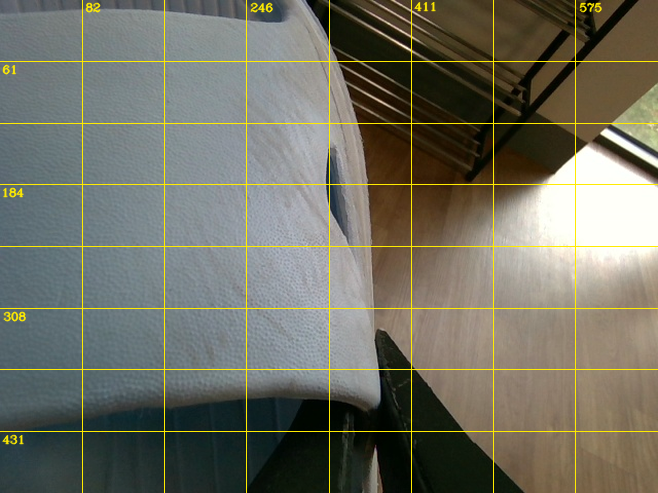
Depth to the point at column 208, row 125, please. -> Approximately 68mm.
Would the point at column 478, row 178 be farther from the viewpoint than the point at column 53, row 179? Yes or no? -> Yes.
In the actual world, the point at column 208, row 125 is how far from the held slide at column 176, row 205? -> It's about 16mm.
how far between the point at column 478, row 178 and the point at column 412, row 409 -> My estimate is 952mm.
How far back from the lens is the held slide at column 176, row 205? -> It's about 61mm away.
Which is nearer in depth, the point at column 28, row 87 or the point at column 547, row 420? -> The closer one is the point at column 28, row 87.
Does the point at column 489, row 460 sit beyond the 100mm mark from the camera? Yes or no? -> No.
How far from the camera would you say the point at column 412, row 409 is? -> About 69mm.
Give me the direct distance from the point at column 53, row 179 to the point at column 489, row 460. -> Estimated: 77mm.
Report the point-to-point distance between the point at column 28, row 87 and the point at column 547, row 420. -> They're about 745mm apart.
